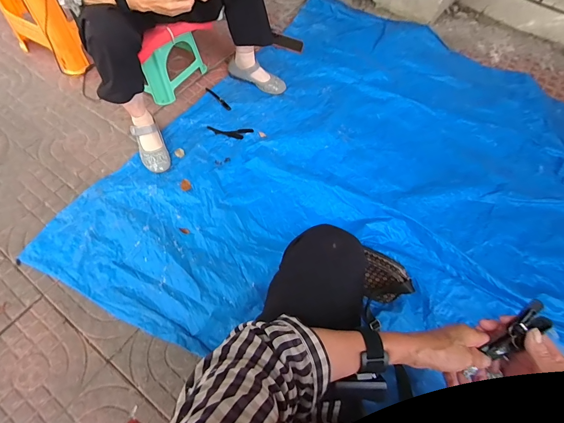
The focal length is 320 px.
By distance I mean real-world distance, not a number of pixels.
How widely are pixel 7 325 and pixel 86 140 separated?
23.45 inches

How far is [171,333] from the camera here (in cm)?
79.2

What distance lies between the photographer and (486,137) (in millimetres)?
1163

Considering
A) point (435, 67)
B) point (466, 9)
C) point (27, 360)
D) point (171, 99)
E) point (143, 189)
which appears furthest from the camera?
point (466, 9)

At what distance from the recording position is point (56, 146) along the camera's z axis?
1.028 metres

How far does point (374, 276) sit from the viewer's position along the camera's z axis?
83.9cm

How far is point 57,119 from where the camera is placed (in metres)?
1.093

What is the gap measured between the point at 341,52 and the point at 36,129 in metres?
1.176

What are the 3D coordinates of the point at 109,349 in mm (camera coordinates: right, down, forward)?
(-420, 334, 761)

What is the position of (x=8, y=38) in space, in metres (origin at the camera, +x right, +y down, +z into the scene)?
(-1.145, -0.725, 1.289)

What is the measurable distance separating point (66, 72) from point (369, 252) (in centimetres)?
124.0

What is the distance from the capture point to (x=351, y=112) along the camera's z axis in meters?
1.203

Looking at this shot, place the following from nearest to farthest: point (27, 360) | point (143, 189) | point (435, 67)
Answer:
point (27, 360), point (143, 189), point (435, 67)

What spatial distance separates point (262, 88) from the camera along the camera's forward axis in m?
1.181

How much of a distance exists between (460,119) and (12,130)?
1.570 m

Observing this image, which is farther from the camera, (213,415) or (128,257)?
(128,257)

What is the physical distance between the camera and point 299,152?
3.630ft

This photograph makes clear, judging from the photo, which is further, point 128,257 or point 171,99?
point 171,99

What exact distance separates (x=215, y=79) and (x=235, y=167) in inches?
15.36

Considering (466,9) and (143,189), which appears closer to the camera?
(143,189)

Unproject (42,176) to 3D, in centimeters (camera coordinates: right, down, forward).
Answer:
(-74.6, -11.0, 96.4)

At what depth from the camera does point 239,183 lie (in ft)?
3.358

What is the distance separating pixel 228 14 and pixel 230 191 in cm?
53.0
